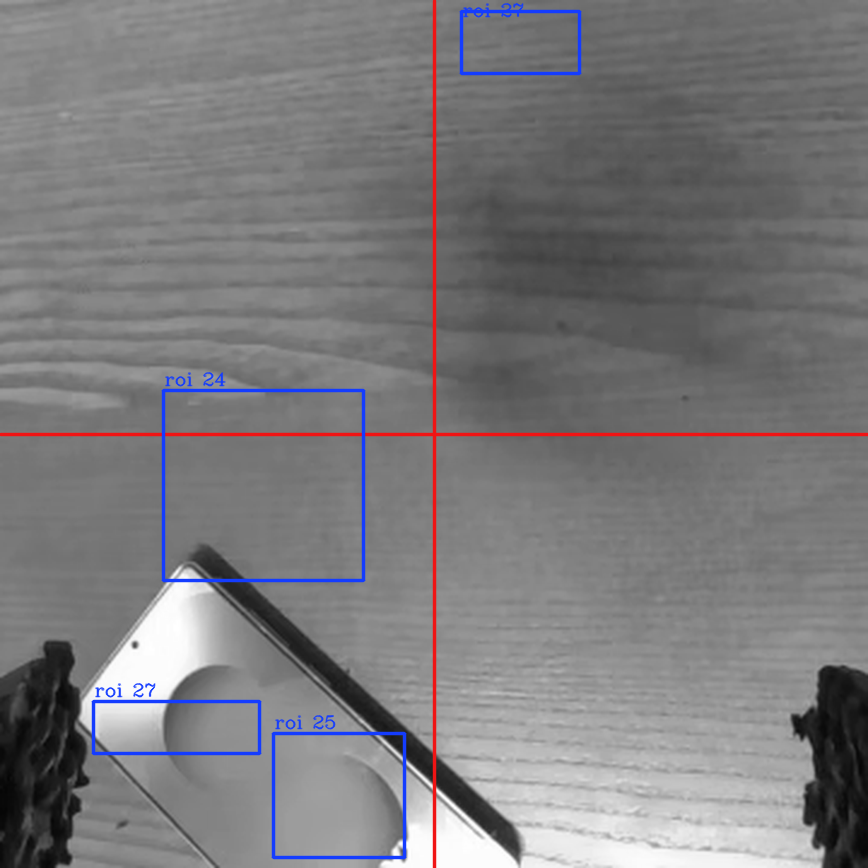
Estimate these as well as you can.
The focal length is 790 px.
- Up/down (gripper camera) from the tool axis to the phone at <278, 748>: down
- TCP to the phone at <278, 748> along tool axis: 13 cm
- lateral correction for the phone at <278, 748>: left
